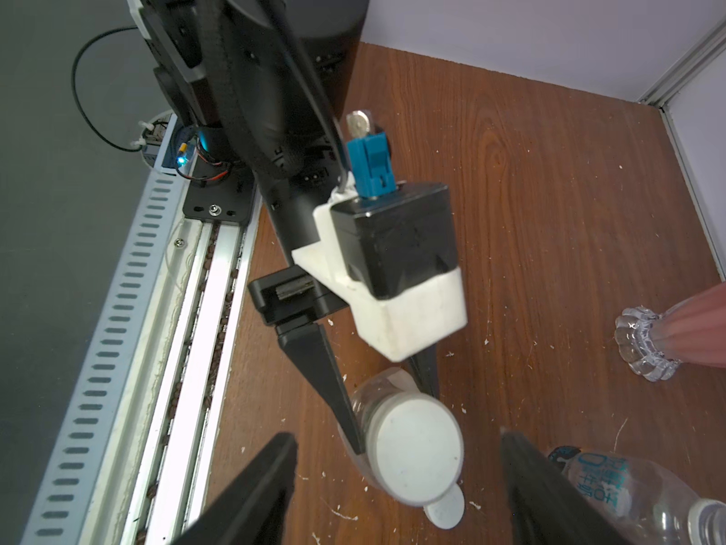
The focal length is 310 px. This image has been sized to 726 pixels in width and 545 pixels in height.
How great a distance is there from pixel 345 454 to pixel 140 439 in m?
0.189

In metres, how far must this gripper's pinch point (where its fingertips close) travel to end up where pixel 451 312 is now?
0.045

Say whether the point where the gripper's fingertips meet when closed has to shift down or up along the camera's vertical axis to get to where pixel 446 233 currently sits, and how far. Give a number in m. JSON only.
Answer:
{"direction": "up", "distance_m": 0.063}

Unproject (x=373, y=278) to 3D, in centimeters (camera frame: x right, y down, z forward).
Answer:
(0.4, 0.2, 9.0)

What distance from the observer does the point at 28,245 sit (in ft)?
1.120

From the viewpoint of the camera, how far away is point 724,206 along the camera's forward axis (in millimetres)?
457

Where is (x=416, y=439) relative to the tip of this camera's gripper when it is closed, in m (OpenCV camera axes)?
(0.018, 0.023, 0.048)

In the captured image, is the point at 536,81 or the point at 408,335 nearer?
the point at 408,335

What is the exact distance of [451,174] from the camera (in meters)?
0.456

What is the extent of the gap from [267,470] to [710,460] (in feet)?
1.912

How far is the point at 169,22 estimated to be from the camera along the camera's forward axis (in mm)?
179

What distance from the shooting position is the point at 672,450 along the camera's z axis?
0.356 metres

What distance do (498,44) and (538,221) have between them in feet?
0.997

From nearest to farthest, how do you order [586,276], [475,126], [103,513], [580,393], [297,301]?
[297,301] → [103,513] → [580,393] → [586,276] → [475,126]

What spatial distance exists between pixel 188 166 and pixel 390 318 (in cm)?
39.1

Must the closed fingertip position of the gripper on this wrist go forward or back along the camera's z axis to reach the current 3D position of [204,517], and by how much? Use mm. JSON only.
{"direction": "back", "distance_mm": 31}

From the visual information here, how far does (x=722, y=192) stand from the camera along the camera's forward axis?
18.23 inches

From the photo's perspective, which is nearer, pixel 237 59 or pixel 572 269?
pixel 237 59

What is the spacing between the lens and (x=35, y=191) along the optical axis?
361mm

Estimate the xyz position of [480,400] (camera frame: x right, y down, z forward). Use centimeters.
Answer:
(13.8, 14.0, 34.5)

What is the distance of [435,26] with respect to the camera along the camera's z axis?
19.63 inches

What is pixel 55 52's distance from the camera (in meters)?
0.426

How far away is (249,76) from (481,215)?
15.12 inches

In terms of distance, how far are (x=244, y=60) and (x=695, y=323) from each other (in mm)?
447

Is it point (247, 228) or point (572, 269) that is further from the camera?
point (572, 269)

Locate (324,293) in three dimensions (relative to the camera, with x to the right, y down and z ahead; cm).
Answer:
(-1.9, 1.0, 16.4)

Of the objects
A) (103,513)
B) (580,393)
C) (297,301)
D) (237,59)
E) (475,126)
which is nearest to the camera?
(237,59)
